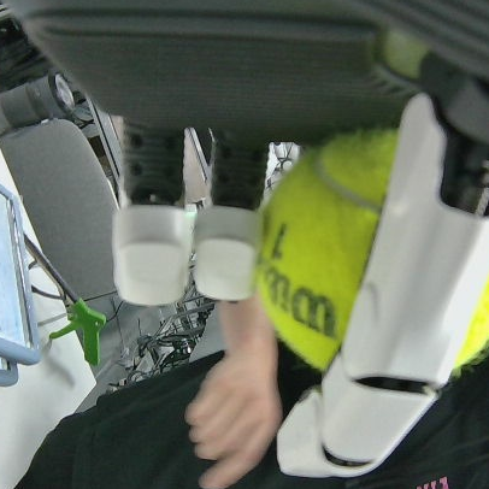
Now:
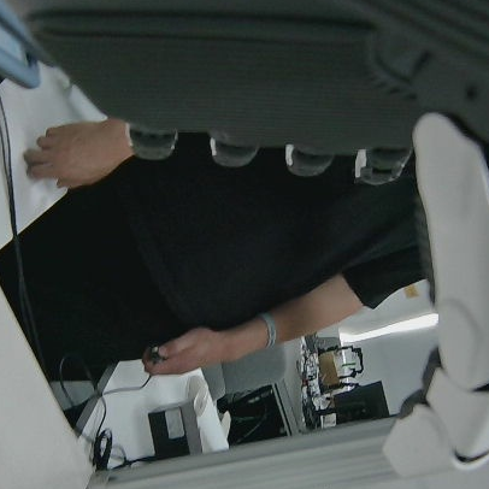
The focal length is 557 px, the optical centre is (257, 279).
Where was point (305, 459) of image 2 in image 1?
out of view
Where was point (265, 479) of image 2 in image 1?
out of view
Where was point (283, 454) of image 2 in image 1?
out of view
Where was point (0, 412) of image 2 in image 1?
out of view
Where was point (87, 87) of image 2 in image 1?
on the gripper
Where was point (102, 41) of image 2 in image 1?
on the gripper
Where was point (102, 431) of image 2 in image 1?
out of view
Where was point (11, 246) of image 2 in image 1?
out of view
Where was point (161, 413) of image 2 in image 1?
out of view
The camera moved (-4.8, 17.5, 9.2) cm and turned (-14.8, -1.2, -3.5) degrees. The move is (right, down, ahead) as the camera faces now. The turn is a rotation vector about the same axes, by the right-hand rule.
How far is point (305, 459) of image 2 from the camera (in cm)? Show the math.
Match in image 1: out of view, so can't triangulate
Estimated depth ≈ 61.1 cm
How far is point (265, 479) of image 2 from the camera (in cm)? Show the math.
Match in image 1: out of view, so can't triangulate
Estimated depth ≈ 62.1 cm
